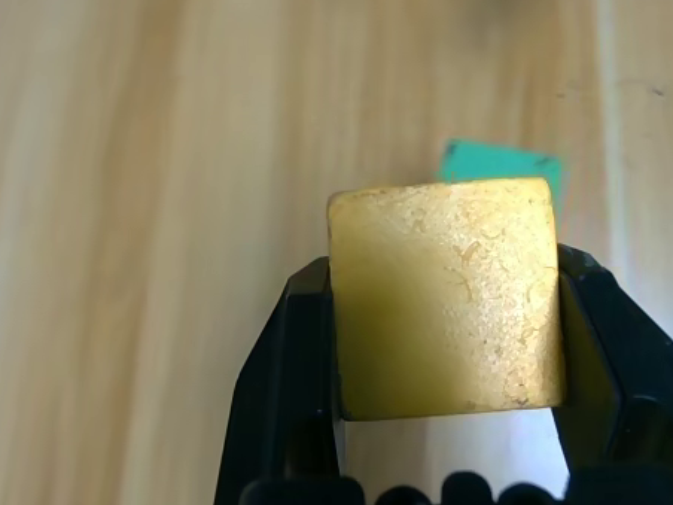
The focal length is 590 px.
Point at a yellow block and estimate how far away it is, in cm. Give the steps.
Location: (442, 268)
Edge pixels: (437, 183), (455, 413)
Size in the image = sqrt((455 - 437)^2 + (413 - 183)^2) = 231 px
Real size ≈ 4.2 cm
Distance from the camera = focal length * real size / size in the image = 590 * 4.2 / 231 = 10.7 cm
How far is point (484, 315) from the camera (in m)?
0.106
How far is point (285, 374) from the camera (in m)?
0.088
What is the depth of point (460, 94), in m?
0.291
